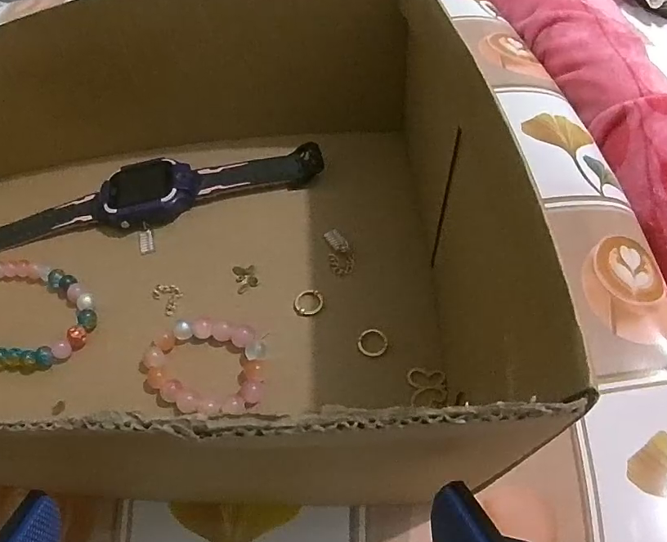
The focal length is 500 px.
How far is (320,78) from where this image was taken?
0.269 metres

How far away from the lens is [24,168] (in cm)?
29.4

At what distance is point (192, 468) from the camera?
0.382 ft

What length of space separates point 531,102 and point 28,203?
33.1 cm

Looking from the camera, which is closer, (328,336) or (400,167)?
(328,336)

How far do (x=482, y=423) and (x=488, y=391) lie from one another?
2.56 inches

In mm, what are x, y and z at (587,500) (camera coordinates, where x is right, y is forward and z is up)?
(110, 174, -87)

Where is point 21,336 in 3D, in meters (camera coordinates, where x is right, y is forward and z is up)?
(-0.160, 0.223, -0.029)

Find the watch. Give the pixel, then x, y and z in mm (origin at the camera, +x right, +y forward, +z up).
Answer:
(150, 196), at (-96, 255, 42)

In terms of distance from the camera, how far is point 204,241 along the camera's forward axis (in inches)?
10.02

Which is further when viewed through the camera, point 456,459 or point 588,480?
point 588,480

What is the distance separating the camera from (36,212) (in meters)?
0.275

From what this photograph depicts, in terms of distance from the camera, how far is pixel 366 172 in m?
0.281

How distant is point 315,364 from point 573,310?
136 mm

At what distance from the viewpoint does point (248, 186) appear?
0.269 meters

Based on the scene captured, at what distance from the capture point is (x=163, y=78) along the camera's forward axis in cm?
26.0

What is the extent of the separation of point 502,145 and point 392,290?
4.43 inches

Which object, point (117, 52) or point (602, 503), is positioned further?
point (117, 52)
